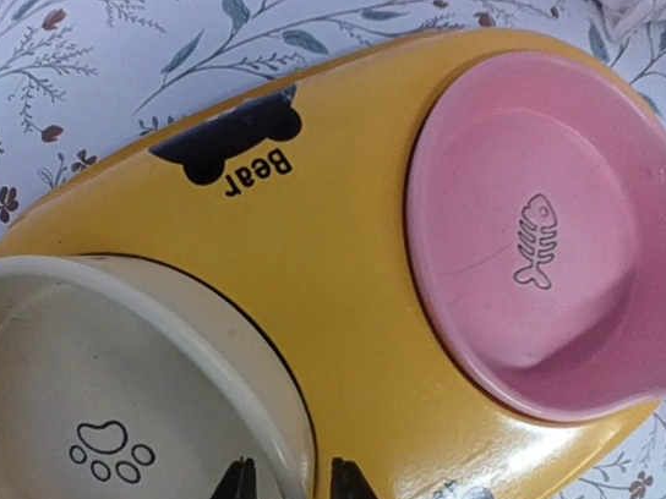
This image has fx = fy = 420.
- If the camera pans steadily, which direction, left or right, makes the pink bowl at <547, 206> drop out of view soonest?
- left
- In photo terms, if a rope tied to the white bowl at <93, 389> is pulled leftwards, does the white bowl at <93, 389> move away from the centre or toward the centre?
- away from the centre
